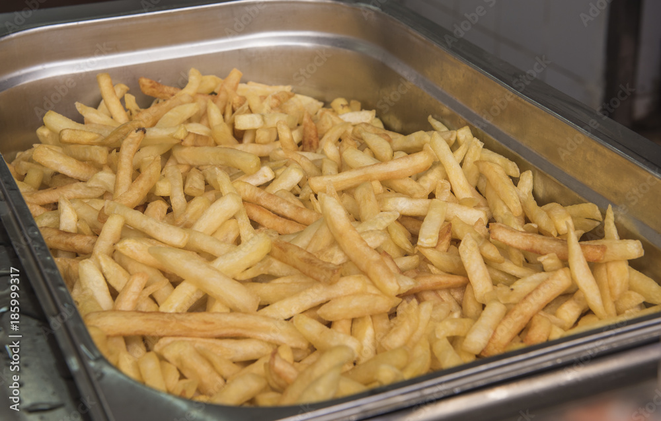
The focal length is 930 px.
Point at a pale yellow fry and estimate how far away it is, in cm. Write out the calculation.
Position in the image: (196, 326)
Opposite edges: (85, 318), (307, 342)
Apparent size = √((307 - 85)² + (342 - 318)²) = 223 px
Actual size ≈ 9.8 cm
Depth = focal length · actual size / apparent size = 930 · 9.8 / 223 = 40.9 cm
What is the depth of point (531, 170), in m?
0.523
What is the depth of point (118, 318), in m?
0.405
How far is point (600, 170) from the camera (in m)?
0.487
